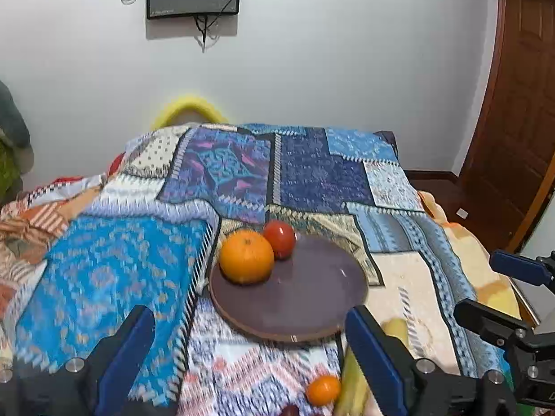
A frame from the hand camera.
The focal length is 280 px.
Q: Given the red fruit at pixel x=281, y=235, is the brown plate at pixel x=306, y=298 down or up from it in the picture?
A: down
Q: With fingers that open to 4 cm, is the large round orange at pixel x=246, y=259 too wide for the gripper to close around it?
A: yep
Q: camera frame: the location of the brown plate at pixel x=306, y=298 relative to the large round orange at pixel x=246, y=259, as left/right, up/down, forward/back distances? Report lengths in centimeters. Use signs: + is right and up and forward.
A: 7.3, -4.8, 0.3
